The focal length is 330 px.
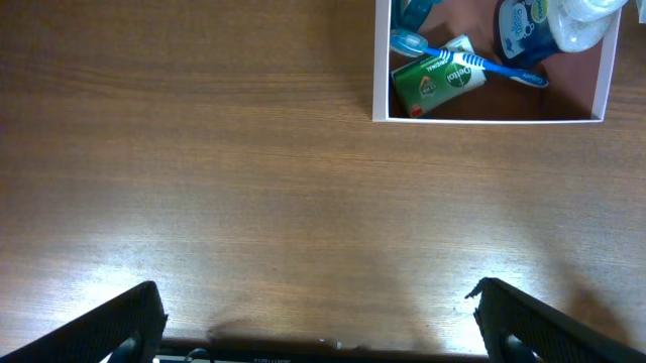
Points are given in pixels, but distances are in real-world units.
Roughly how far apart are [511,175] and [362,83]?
207 mm

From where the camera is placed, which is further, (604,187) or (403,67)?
(604,187)

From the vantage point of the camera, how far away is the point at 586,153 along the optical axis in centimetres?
37.9

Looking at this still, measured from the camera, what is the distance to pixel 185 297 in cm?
42.3

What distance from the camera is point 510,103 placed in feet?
1.22

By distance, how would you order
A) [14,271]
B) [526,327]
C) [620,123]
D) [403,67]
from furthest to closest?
[14,271]
[620,123]
[403,67]
[526,327]

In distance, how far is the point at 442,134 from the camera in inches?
14.99

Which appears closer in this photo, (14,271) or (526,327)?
(526,327)

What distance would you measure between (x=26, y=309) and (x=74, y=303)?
0.216ft

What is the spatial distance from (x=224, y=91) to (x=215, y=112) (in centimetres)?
2.7

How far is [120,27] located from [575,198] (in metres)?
0.57

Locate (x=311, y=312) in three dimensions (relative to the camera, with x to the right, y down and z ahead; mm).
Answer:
(-16, 167, 420)

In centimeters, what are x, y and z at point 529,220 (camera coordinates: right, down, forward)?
(24.9, 4.6, 39.3)

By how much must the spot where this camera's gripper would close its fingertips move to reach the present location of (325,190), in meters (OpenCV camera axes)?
(0.003, -0.024, 0.300)

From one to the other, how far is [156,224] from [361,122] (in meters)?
0.28

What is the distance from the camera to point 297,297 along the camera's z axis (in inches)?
16.45

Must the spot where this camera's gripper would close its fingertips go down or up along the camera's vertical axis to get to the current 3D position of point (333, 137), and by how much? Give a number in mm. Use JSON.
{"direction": "up", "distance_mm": 86}

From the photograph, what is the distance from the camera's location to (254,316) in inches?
16.68

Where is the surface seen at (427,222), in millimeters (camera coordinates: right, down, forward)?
(126, 49, 397)

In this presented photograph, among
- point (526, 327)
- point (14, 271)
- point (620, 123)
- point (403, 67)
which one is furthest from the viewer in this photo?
point (14, 271)

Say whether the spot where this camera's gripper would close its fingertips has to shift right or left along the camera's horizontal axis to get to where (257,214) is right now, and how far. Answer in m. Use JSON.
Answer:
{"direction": "left", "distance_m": 0.080}

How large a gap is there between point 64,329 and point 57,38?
17.72 inches

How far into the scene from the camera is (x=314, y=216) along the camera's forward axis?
1.314 feet

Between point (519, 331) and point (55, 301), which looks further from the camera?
point (55, 301)

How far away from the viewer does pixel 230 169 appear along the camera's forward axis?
39.5 centimetres

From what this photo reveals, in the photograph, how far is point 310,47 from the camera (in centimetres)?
37.0

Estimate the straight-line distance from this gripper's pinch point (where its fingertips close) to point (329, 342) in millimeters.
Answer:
375
